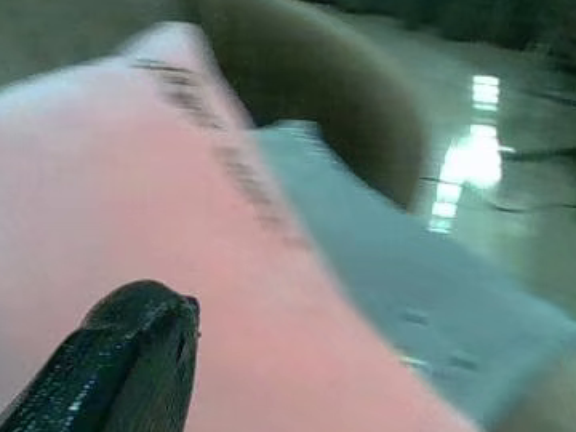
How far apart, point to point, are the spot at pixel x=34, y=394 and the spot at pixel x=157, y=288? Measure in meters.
0.026 m
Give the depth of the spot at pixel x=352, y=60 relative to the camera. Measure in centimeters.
84.4 cm
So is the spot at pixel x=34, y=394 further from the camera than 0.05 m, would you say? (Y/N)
Y
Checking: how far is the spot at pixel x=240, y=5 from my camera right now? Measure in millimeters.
833 mm
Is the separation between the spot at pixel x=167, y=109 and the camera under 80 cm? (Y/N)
Y
